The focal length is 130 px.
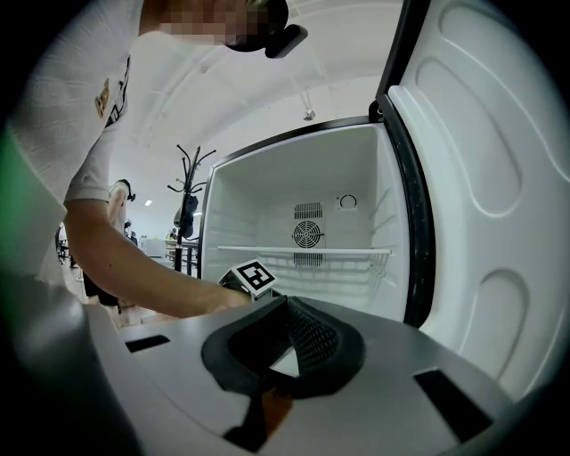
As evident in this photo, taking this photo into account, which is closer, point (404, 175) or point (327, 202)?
point (404, 175)

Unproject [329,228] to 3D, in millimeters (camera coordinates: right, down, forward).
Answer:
(122, -4, 370)

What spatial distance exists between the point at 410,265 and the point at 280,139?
0.971 ft

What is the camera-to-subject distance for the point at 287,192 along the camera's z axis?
421mm

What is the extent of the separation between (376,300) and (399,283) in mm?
135

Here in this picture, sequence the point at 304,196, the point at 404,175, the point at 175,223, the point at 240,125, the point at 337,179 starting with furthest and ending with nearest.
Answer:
the point at 240,125, the point at 175,223, the point at 304,196, the point at 337,179, the point at 404,175

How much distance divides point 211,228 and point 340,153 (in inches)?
13.35

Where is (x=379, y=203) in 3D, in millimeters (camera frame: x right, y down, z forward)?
(181, -51, 230)

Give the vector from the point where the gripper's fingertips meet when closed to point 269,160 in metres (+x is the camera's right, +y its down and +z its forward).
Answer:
(-0.031, -0.209, 0.177)

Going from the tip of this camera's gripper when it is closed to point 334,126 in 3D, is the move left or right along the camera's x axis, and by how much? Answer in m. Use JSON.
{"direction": "right", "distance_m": 0.089}

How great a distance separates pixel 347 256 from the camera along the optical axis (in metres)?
0.347

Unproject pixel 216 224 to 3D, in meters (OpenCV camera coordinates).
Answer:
(-0.179, -0.013, 0.325)

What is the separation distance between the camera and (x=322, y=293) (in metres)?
0.359

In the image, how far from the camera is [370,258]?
31.5 cm

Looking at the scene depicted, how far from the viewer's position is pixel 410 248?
0.133m

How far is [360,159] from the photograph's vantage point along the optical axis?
246 mm

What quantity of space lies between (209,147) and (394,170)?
128.58 inches

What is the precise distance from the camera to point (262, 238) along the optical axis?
456 millimetres

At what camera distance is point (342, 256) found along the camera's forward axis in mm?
354

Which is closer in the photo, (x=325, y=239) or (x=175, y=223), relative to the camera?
(x=325, y=239)

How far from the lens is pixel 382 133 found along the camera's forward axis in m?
0.160

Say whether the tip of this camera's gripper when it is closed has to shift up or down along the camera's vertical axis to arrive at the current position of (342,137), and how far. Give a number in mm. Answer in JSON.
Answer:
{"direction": "up", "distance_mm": 217}

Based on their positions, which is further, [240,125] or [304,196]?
[240,125]

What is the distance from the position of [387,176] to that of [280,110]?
2.642 m

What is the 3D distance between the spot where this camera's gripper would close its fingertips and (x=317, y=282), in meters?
0.299

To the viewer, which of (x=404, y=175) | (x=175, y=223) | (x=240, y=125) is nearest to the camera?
(x=404, y=175)
